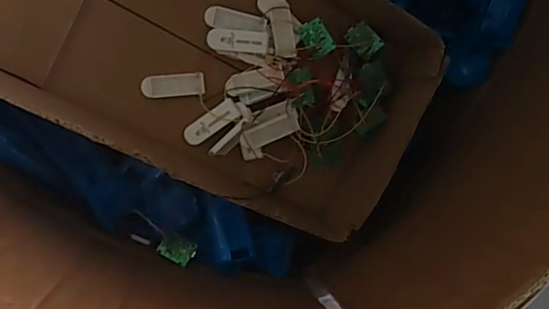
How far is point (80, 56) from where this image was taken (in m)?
0.484

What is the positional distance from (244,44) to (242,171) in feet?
0.409

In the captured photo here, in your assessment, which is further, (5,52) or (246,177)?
(246,177)

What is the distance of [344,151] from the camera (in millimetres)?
564

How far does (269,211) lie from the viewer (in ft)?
1.609

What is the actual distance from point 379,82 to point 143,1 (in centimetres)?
24.2

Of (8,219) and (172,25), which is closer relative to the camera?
(8,219)

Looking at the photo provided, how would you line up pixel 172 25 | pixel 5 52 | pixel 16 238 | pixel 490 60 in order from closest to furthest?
pixel 16 238, pixel 5 52, pixel 172 25, pixel 490 60

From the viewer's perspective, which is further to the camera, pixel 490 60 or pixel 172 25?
pixel 490 60

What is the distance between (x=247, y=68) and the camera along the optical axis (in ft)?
1.698

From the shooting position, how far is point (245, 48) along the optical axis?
0.510m

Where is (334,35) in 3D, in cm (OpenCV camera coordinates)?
(6.0, -12.0, 53.7)

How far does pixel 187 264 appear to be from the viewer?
525 millimetres

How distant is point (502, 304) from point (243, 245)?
26.7 centimetres

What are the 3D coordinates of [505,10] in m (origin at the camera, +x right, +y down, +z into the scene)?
(0.263, -0.163, 0.604)

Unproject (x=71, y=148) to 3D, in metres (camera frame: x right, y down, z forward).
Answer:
(-0.194, -0.006, 0.508)

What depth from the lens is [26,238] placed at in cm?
40.1

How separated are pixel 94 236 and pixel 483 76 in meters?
0.451

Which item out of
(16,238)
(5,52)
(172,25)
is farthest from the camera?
(172,25)

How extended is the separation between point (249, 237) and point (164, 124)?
0.455ft

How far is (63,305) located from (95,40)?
0.255 meters

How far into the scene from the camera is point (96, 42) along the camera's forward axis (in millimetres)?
487

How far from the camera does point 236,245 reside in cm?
52.3
